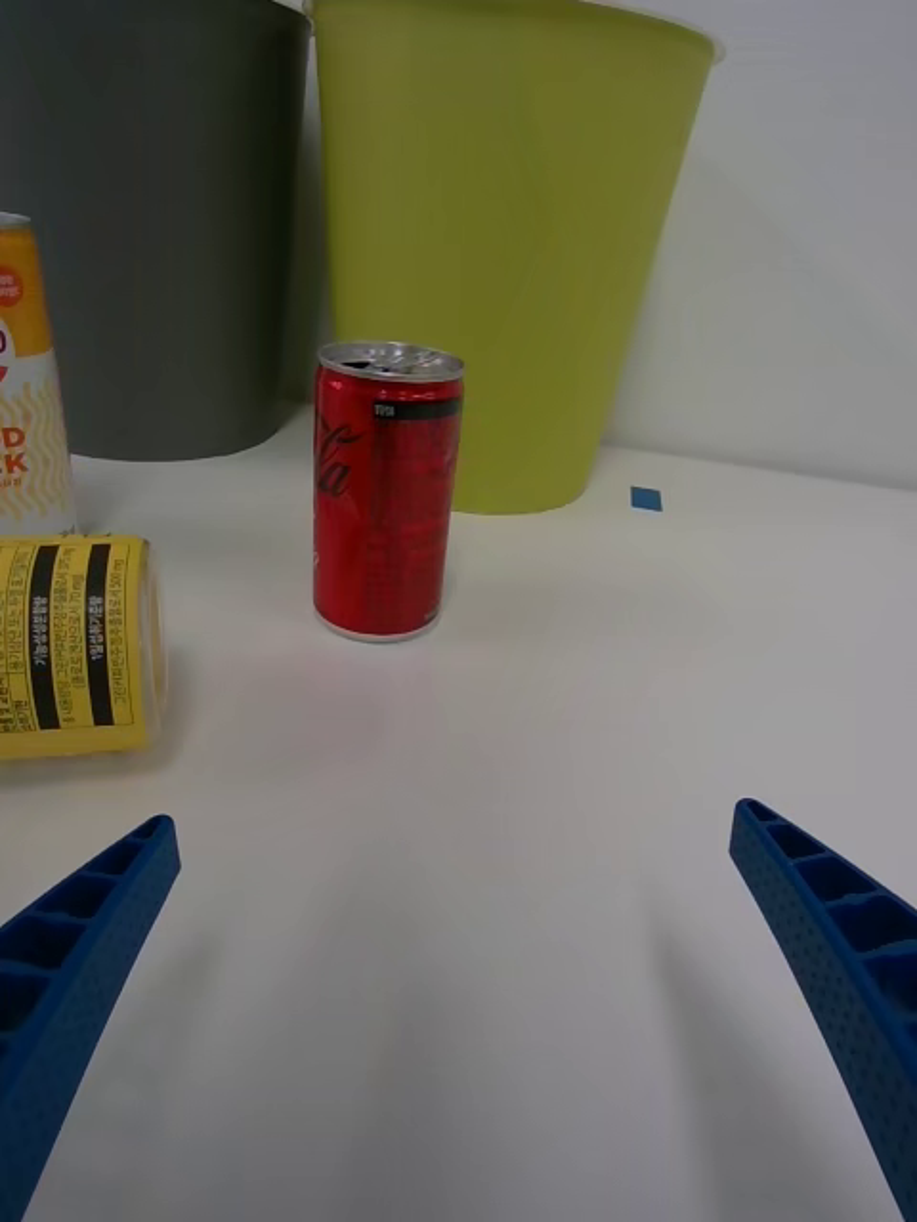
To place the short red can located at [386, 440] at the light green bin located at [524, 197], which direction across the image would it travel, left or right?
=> Right.
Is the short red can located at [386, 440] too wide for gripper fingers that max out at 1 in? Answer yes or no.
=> Yes.
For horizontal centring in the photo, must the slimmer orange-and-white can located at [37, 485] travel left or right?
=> Right.
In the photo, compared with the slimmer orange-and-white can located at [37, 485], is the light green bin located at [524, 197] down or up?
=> Up.
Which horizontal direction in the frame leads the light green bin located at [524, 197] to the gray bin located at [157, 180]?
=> Left.
